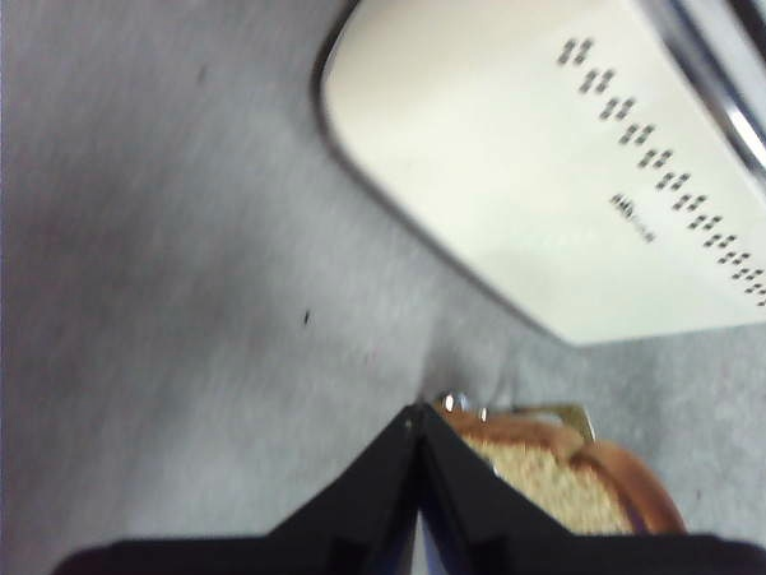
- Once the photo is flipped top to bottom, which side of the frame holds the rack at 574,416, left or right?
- right
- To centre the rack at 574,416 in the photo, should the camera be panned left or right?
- right
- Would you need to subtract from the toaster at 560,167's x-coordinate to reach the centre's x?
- yes
